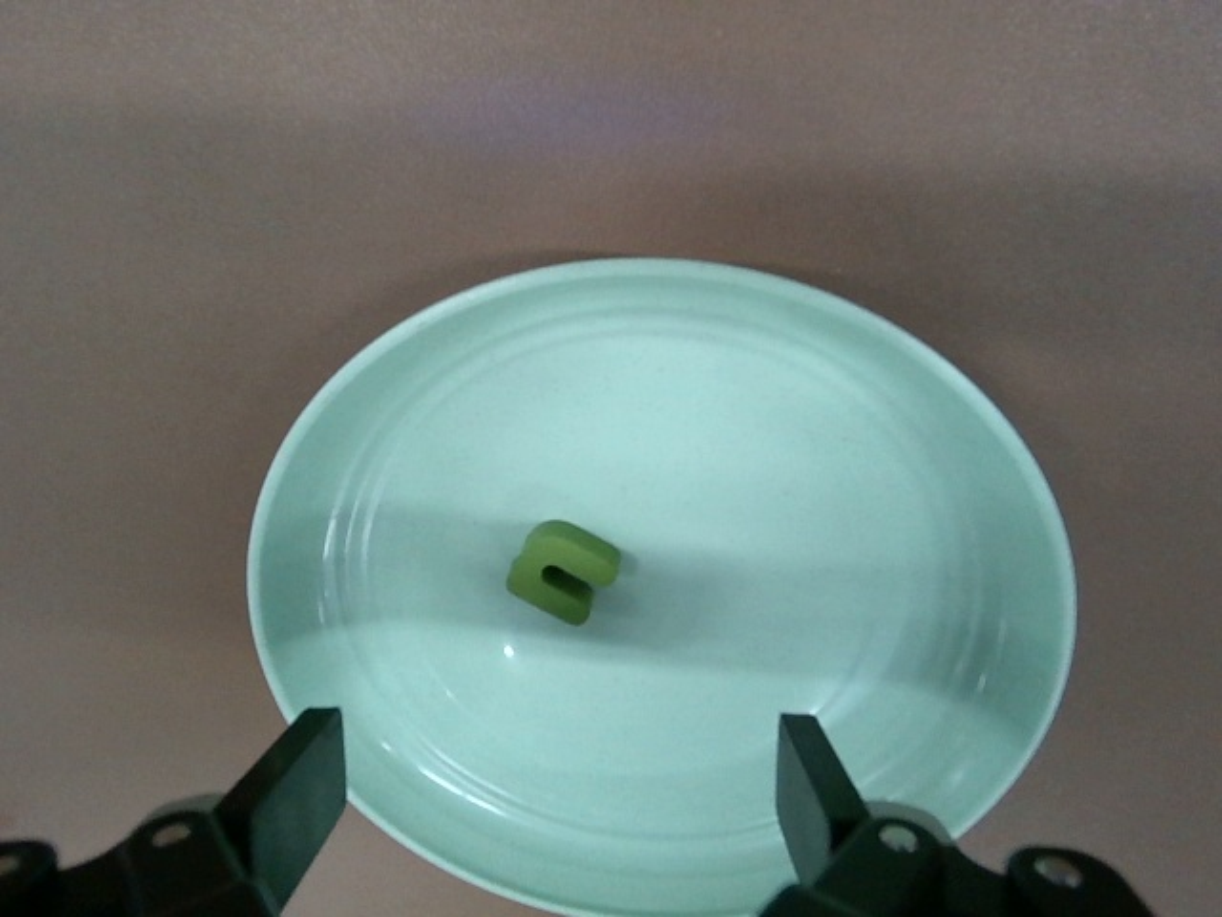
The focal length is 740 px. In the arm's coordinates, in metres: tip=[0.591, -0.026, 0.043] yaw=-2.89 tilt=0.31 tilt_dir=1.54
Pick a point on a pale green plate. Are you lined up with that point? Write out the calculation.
Pale green plate: pixel (833, 524)
Spot straight below the gripper: (588, 615)
Offset right in the picture ≈ 0.063 m
Offset up in the picture ≈ 0.030 m
Picture right, in the arm's axes = (cos(yaw), sin(yaw)) = (cos(-2.89), sin(-2.89)) = (-0.969, -0.249)
Picture up, in the arm's axes = (-sin(yaw), cos(yaw)) = (0.249, -0.969)
Move = offset right × picture right + offset up × picture up = 0.063 × (-0.969, -0.249) + 0.030 × (0.249, -0.969) = (-0.054, -0.045) m
Goal = tip + move = (0.591, -0.026) + (-0.054, -0.045) = (0.537, -0.071) m
Distance to move = √((-0.054)² + (-0.045)²) = 0.070 m
Lined up (within 0.02 m)? 0.070 ≥ 0.02, so no
